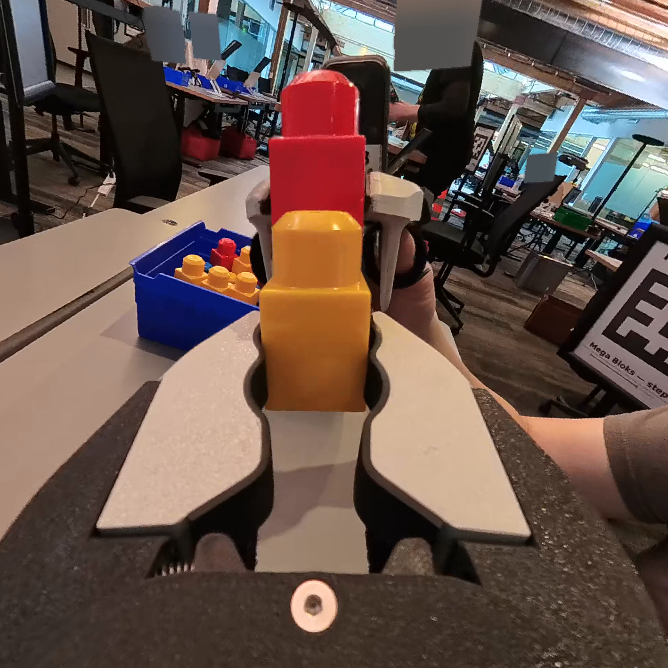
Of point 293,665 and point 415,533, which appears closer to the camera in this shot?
point 293,665

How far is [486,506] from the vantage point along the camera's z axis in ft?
0.221

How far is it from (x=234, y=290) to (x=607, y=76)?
6811 millimetres

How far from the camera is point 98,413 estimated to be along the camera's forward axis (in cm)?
35.8

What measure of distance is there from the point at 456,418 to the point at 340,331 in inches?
1.54

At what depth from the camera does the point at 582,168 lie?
4763 millimetres

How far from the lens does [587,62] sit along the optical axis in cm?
509.4

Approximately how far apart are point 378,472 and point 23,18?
102.5cm

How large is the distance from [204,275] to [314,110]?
1.338 ft

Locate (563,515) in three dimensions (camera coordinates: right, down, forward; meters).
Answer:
(0.039, 0.031, 0.066)

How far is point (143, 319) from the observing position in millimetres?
456

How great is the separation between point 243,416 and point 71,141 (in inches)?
175.82

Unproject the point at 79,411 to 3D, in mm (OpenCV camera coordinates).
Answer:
(-244, 76, 352)

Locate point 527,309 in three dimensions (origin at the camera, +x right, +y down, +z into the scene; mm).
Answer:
(1849, -228, 3732)

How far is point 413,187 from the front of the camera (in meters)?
0.164

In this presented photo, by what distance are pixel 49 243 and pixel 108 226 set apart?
137mm

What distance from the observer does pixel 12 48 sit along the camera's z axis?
2.099 feet

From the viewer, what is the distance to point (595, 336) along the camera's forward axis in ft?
2.690

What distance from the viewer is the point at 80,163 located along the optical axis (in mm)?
2975
